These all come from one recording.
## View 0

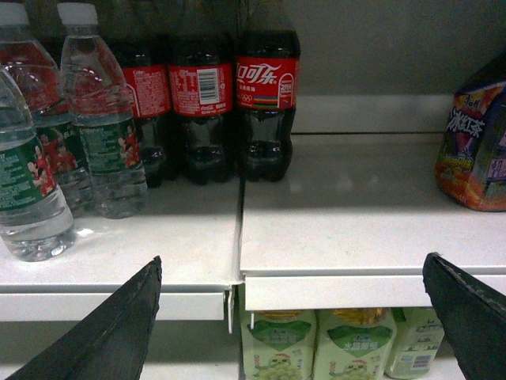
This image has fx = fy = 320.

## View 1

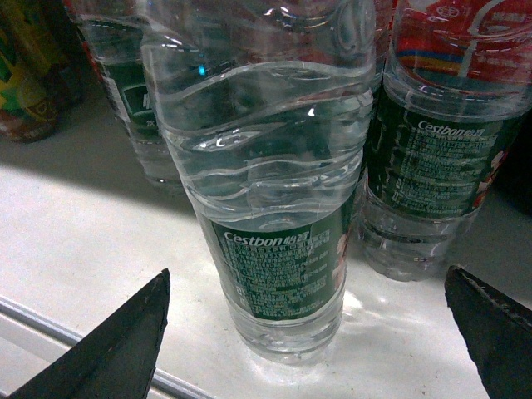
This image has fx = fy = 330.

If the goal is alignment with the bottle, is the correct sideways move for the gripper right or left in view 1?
right
